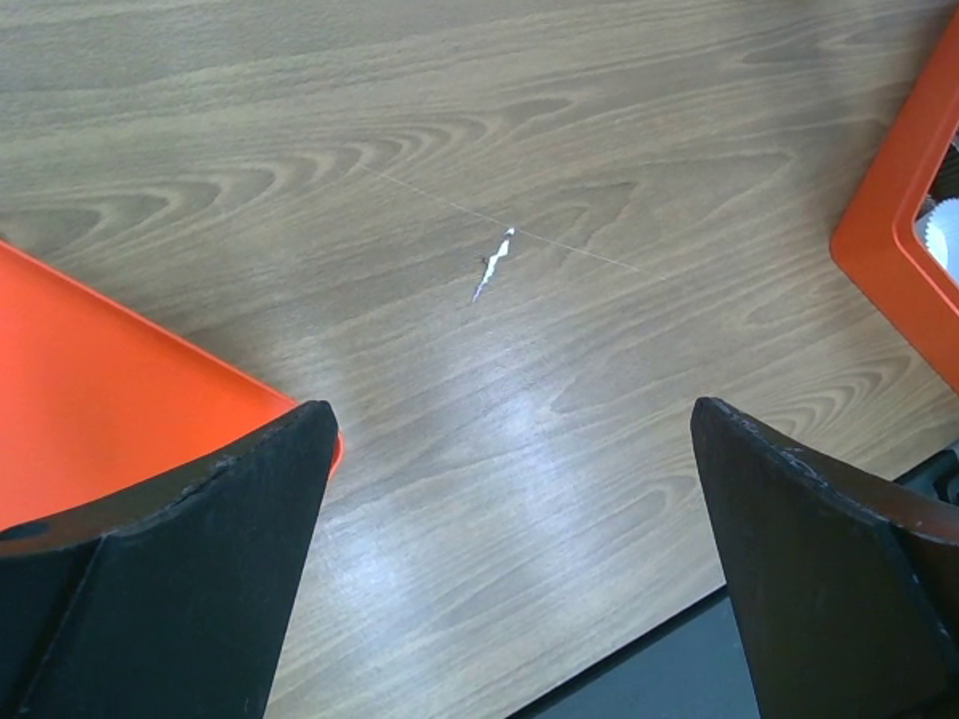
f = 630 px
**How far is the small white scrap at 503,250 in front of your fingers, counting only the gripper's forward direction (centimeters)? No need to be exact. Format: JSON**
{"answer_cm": 18}

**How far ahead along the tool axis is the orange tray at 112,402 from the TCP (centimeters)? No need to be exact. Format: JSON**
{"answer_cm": 7}

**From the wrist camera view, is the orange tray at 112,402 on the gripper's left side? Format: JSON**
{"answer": true}

